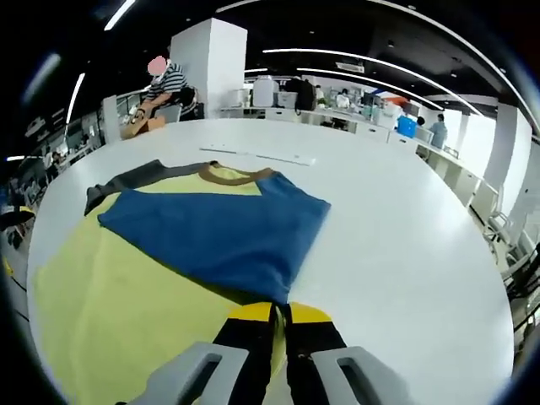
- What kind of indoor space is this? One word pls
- Office
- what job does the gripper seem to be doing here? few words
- Folding a shirt
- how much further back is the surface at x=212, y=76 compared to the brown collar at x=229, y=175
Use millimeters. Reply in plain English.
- Around 1754 mm, I think.
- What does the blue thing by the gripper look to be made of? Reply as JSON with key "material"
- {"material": "fabric"}
